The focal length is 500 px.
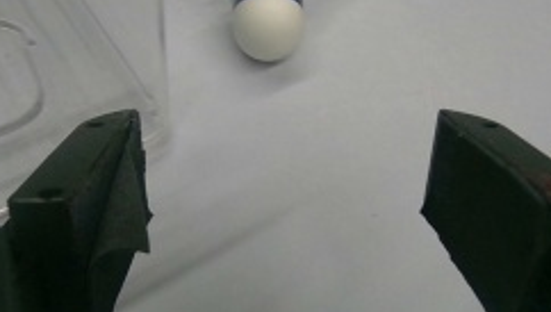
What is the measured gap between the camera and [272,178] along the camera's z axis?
0.537ft

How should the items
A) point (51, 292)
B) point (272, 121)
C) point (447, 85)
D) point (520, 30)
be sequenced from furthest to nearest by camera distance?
1. point (520, 30)
2. point (447, 85)
3. point (272, 121)
4. point (51, 292)

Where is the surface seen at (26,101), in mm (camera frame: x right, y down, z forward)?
(-84, -18, 165)

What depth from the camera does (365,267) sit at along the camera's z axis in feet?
0.498

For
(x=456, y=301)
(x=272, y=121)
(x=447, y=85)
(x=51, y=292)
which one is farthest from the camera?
(x=447, y=85)

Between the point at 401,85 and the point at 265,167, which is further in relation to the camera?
the point at 401,85

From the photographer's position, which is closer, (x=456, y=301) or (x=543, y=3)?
(x=456, y=301)

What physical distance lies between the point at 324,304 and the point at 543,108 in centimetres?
12.3

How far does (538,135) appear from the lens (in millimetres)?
190

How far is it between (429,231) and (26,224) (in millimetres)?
126

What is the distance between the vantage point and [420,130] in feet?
0.603

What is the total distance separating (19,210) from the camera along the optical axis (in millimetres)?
71

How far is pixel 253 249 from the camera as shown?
15.0 cm

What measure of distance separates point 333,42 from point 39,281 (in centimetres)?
15.4

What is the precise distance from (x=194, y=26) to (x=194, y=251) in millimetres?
93

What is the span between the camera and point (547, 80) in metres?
0.206

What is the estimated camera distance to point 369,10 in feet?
0.704

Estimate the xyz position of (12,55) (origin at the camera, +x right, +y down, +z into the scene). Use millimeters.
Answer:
(-93, -35, 174)

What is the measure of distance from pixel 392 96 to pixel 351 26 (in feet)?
0.124

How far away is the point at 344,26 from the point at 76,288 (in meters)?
0.162

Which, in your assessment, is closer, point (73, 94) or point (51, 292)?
point (51, 292)

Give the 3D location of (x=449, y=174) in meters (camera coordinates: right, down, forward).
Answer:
(0.035, 0.004, 0.100)

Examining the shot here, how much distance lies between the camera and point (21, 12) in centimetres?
9.7
